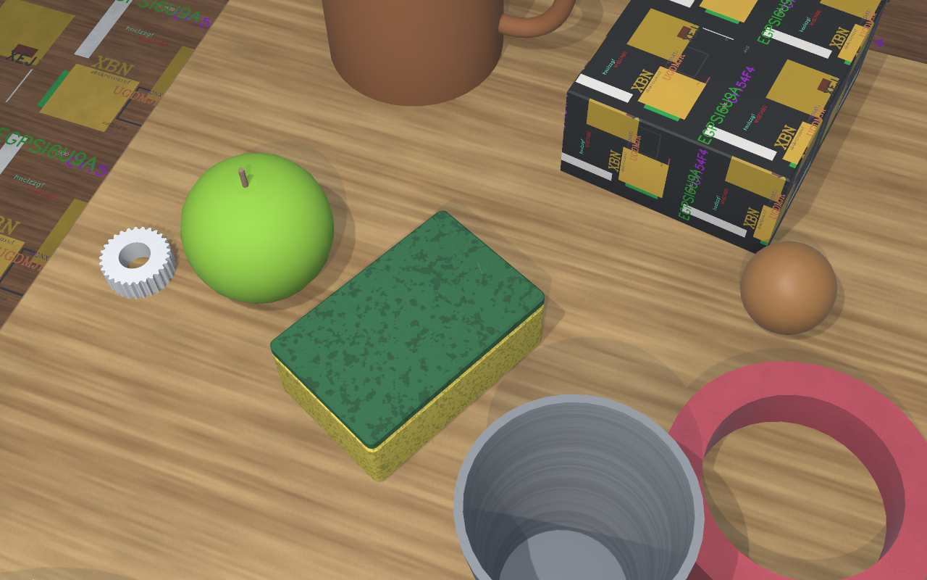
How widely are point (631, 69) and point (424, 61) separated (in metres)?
0.10

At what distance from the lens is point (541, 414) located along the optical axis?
0.38 meters

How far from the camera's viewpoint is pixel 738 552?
0.42 meters

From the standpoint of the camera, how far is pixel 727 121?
0.49 metres

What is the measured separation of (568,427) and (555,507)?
5.4 centimetres

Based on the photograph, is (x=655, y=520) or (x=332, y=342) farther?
(x=332, y=342)

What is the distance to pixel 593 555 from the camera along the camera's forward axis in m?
0.44

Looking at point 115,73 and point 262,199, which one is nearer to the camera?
point 262,199

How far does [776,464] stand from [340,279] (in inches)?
8.06

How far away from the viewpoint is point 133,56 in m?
1.55

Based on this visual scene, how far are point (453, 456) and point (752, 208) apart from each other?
0.17 m

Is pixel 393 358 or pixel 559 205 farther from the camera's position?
pixel 559 205

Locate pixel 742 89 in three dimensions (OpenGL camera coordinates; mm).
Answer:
(122, 88, -498)

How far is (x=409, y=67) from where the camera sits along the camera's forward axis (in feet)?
1.80

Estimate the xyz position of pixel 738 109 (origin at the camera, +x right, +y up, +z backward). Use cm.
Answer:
(11.9, 7.8, -49.2)

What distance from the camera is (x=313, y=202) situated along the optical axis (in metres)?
0.48

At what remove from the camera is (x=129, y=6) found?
160.0 cm
